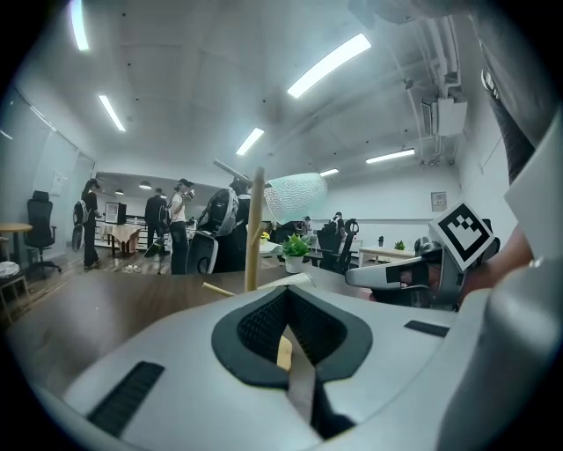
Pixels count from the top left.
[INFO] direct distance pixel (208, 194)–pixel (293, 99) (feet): 13
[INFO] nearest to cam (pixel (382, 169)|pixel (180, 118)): pixel (180, 118)
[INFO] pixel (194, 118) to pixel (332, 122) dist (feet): 11
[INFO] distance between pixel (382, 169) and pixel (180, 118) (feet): 21
